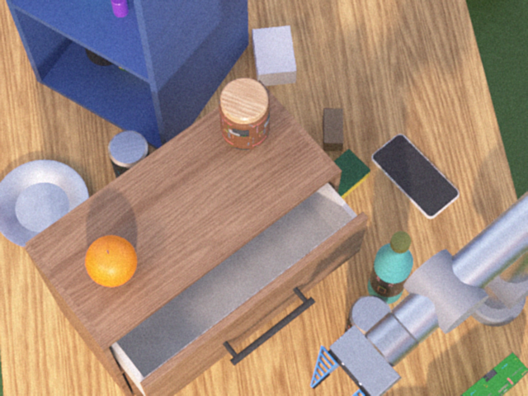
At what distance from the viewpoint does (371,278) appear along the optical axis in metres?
1.821

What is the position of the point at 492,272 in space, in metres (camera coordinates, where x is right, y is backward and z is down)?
(0.292, -1.426, 0.095)

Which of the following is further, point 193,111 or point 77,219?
point 193,111

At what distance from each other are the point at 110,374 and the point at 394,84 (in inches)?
28.68

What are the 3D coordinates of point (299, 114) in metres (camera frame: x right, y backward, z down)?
(0.063, -2.007, -0.150)

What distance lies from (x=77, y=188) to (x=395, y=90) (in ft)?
1.958

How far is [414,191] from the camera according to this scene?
194.2cm

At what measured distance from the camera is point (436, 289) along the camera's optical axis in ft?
4.661

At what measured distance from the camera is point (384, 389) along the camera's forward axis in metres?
1.427

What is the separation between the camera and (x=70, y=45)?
2.044 meters

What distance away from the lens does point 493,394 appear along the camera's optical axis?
1.720m

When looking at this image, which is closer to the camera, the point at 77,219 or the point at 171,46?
the point at 77,219

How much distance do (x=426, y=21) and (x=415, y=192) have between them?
35.0 cm

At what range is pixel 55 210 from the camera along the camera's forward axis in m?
1.931

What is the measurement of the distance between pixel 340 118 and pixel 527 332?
1.596 feet

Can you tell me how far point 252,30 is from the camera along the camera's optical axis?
79.48 inches

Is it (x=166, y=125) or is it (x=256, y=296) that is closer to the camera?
(x=256, y=296)
